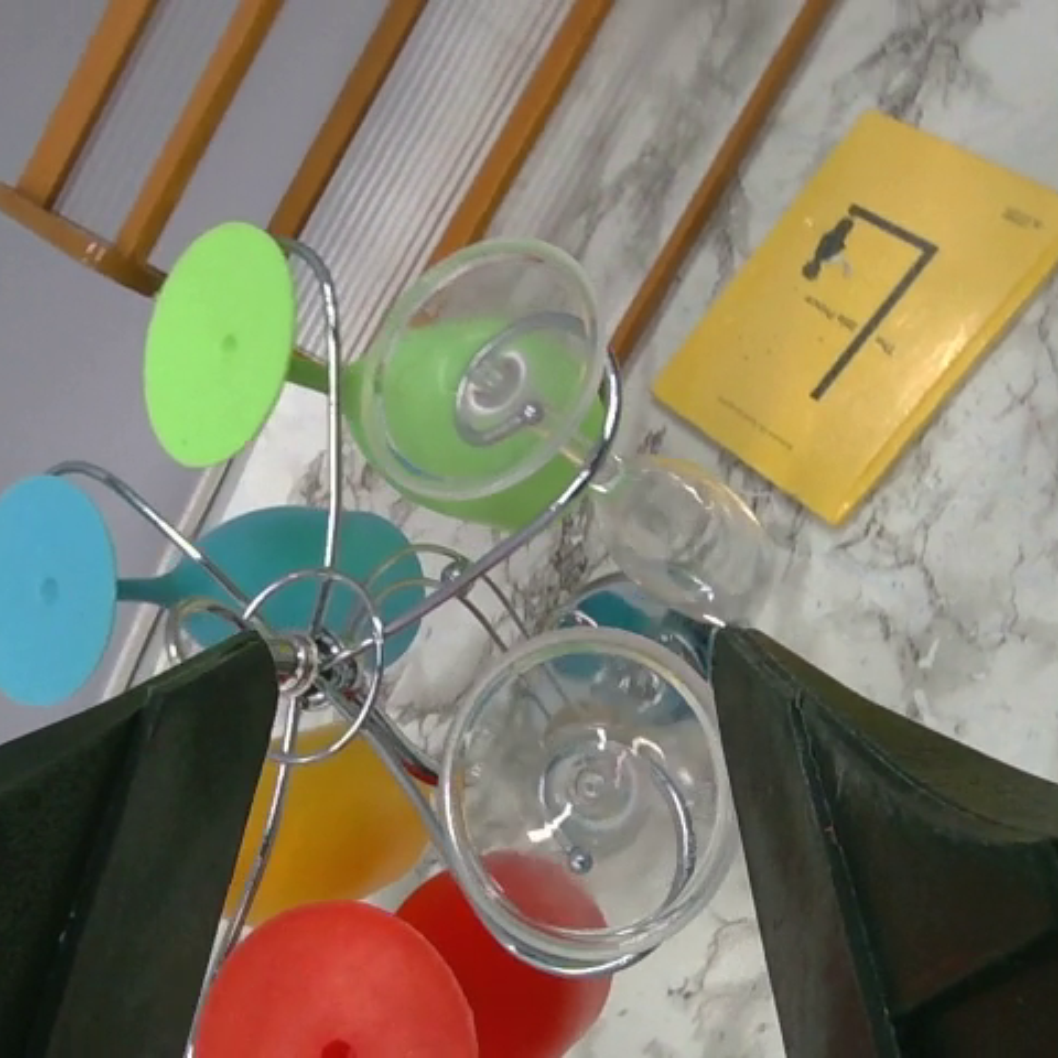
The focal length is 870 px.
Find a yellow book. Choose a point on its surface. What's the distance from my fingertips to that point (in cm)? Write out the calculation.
Where the fingertips would meet: pixel (492, 648), depth ≈ 14.9 cm
Yellow book: pixel (915, 243), depth ≈ 49.6 cm
Ahead = object depth − fingertip depth = 49.6 − 14.9 = 34.7 cm
Right of the fingertips ≈ 22.7 cm
Down from the fingertips ≈ -19.0 cm
Straight-line distance = √(ahead² + right² + down²) = √(34.7² + 22.7² + (-19.0)²) = 45.6 cm
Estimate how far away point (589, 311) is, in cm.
20.3
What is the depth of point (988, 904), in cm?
6.3
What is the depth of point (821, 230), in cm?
52.3
